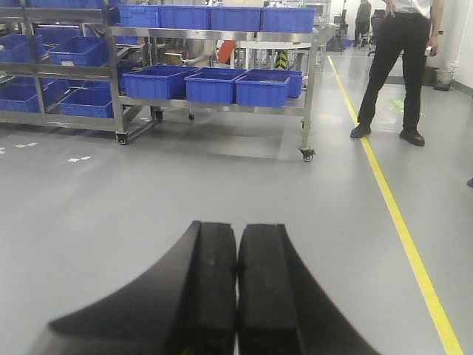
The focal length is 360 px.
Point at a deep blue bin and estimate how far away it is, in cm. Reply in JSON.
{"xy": [293, 20], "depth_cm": 232.9}
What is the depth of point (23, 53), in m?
2.833
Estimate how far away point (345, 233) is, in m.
1.796
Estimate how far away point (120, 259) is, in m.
1.585
